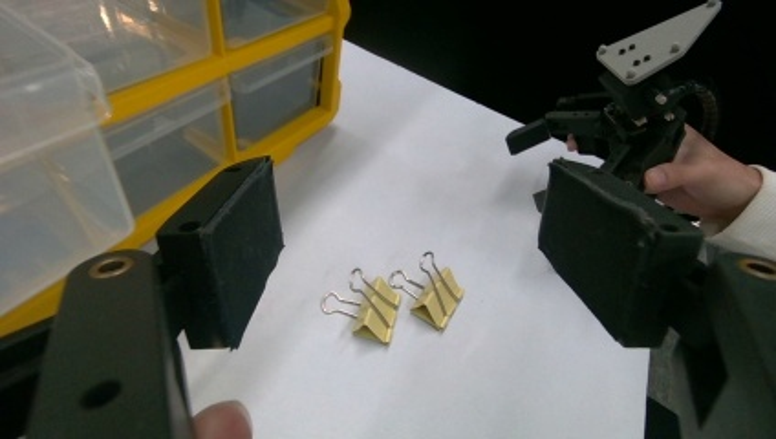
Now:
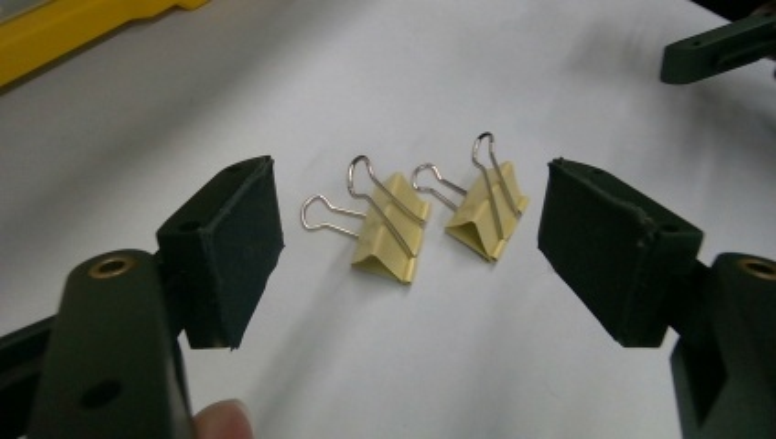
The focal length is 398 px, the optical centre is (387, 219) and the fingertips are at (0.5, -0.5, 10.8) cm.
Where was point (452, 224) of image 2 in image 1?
[414, 306]
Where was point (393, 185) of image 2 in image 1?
[376, 284]
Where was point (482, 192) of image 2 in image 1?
[430, 287]
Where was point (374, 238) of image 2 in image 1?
[365, 315]
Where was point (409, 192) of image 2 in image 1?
[386, 288]
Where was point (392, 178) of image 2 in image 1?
[376, 280]
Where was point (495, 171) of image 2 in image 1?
[437, 274]
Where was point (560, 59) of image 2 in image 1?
[488, 196]
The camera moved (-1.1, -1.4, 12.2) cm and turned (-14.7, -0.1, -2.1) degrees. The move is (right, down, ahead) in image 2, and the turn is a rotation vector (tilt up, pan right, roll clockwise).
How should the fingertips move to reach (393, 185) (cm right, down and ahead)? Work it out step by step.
Same point in image 1: (376, 284)
Lens distortion: small
With the camera's turn undone = (376, 284) rotated by (14.7, 0.1, 2.1) degrees = (376, 181)
Disparity in x = 376 − 393 = -17 px
Pixels from centre = 376 − 387 = -11 px
Depth = (focal length × move right − pixels from centre × move ahead) ÷ disparity = (398 × (-1.1) − (-11) × 12.2) ÷ (-17) = (-437.8 − (-134.2)) ÷ (-17) = -303.6 ÷ (-17) = 17.9 cm
Right of the camera = (x − centre x) × depth ÷ focal length = (393 − 387) × 17.9 ÷ 398 = 0.3 cm
Down from the camera = (y − centre y) × depth ÷ focal length = (185 − 219) × 17.9 ÷ 398 = -1.5 cm
Offset = (right, down, depth) − fingertips = (0.3, -1.5, 17.9) − (0.5, -0.5, 10.8) = (-0.2, -1.0, 7.1) cm
Between the fingers? no
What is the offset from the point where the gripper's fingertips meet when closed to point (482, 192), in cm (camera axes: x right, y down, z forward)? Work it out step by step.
Same point in image 1: (430, 287)
Lens distortion: small
With the camera's turn undone = (430, 287) rotated by (14.7, 0.1, 2.1) degrees = (430, 186)
Disparity in x = 430 − 482 = -52 px
Pixels from centre = 430 − 387 = 43 px
Depth = (focal length × move right − pixels from centre × move ahead) ÷ disparity = (398 × (-1.1) − 43 × 12.2) ÷ (-52) = (-437.8 − 524.6) ÷ (-52) = -962.4 ÷ (-52) = 18.5 cm
Right of the camera = (x − centre x) × depth ÷ focal length = (482 − 387) × 18.5 ÷ 398 = 4.4 cm
Down from the camera = (y − centre y) × depth ÷ focal length = (192 − 219) × 18.5 ÷ 398 = -1.3 cm
Offset = (right, down, depth) − fingertips = (4.4, -1.3, 18.5) − (0.5, -0.5, 10.8) = (3.9, -0.8, 7.7) cm
Between the fingers? no
